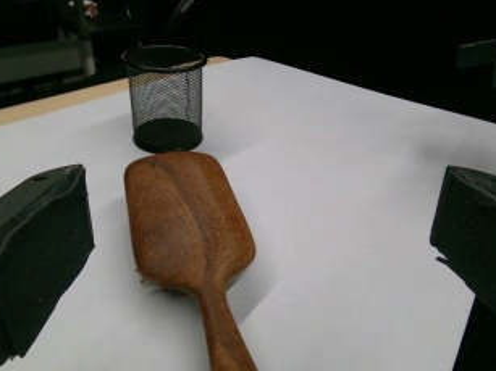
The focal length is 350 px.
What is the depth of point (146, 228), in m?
0.239
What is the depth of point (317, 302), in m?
0.246
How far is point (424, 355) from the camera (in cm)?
21.8
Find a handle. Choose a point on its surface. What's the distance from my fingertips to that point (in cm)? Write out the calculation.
Where the fingertips would meet: at (269, 200), depth ≈ 11.4 cm
Handle: at (228, 350), depth ≈ 18.4 cm
Forward = object depth − fingertip depth = 18.4 − 11.4 = 7.0 cm
Right of the fingertips ≈ -1.5 cm
Down from the fingertips ≈ 8.4 cm
Straight-line distance = √(forward² + right² + down²) = √(7.0² + (-1.5)² + 8.4²) = 11.0 cm
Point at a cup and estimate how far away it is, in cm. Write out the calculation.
Location: (159, 92)
Opposite edges: (131, 99), (201, 99)
Size in pixels = 201 − 131 = 70 px
Physical size ≈ 7.3 cm
Distance = focal length × physical size / size in pixels = 350 × 7.3 / 70 = 36.5 cm
